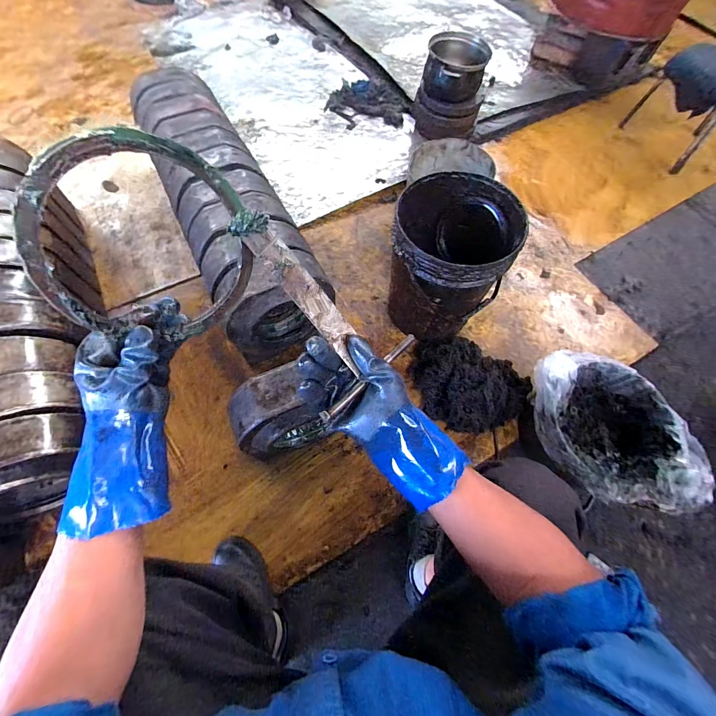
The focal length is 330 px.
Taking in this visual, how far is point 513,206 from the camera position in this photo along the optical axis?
0.786 m

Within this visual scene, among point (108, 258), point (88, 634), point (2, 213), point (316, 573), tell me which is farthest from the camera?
point (108, 258)

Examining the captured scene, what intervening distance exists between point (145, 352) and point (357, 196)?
1.128 m

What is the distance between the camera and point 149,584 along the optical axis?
39.8 centimetres

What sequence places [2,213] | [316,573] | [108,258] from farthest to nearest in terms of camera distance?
[108,258]
[2,213]
[316,573]

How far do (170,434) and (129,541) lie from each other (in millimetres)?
641

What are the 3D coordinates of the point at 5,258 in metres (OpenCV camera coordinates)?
(-0.895, -0.253, 0.846)

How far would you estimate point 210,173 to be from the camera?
0.332m

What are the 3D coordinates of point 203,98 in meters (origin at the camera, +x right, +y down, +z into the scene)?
(-0.494, -0.830, 1.066)

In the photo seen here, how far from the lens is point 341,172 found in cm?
135.8

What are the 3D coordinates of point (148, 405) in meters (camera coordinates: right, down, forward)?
(-0.227, 0.052, 0.362)

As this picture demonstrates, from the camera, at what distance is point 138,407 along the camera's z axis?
1.153ft

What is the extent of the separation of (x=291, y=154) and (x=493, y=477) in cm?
150.8

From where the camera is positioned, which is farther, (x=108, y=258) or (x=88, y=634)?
(x=108, y=258)

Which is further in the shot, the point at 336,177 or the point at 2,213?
the point at 336,177

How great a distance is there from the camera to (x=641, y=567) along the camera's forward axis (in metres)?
0.787

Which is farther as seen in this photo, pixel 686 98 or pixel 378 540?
pixel 686 98

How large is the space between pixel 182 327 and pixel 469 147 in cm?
121.1

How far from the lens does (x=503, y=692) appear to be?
1.216 ft

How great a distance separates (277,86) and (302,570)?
2.017m

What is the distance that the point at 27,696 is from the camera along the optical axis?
0.265 metres

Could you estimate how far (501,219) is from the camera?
821mm

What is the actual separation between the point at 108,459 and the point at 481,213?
90.5 centimetres
